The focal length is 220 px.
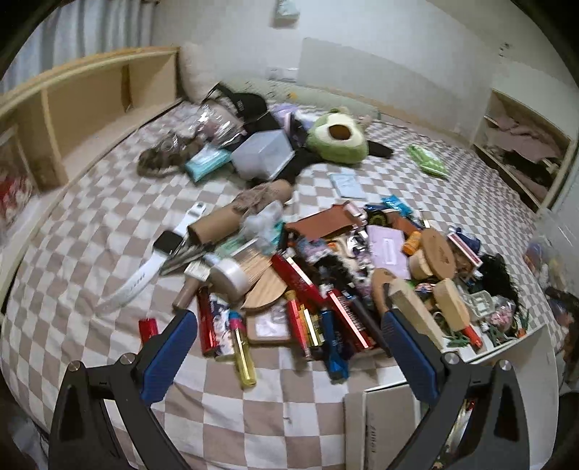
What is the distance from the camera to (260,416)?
0.543 feet

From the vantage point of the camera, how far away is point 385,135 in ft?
2.81

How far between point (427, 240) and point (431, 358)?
0.965 ft

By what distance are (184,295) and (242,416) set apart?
146mm

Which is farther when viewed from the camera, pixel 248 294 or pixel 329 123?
pixel 329 123

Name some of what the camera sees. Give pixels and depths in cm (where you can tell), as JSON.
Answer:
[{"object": "white-strapped smartwatch", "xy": [162, 249], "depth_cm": 26.9}, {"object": "brown-and-white checked bedcover", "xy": [90, 253]}, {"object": "slim red rectangular boxes", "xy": [347, 318], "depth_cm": 22.0}]

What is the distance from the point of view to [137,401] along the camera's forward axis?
1.76 inches

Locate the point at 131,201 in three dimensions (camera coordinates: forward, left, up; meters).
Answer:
(0.327, 0.284, 0.085)

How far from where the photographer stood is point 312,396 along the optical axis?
190 mm

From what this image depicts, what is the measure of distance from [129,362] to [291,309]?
0.601 feet

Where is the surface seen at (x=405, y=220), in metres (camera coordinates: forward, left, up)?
(0.384, -0.228, 0.053)

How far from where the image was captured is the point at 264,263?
26.5 cm

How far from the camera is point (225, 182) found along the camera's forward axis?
431 millimetres

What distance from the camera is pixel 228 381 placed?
18.6cm

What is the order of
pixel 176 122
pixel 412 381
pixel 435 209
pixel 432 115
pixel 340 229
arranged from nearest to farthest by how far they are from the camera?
pixel 412 381
pixel 340 229
pixel 435 209
pixel 176 122
pixel 432 115

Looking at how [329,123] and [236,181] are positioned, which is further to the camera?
[329,123]

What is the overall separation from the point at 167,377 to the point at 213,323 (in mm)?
156

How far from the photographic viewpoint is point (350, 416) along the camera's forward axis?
0.16 meters
